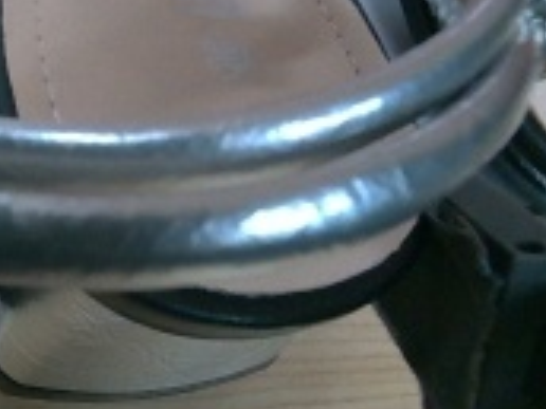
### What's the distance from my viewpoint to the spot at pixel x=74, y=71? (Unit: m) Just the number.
0.073

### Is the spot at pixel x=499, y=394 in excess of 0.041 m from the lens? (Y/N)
Y

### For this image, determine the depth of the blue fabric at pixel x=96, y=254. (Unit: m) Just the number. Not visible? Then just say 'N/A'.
N/A

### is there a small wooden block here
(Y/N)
N

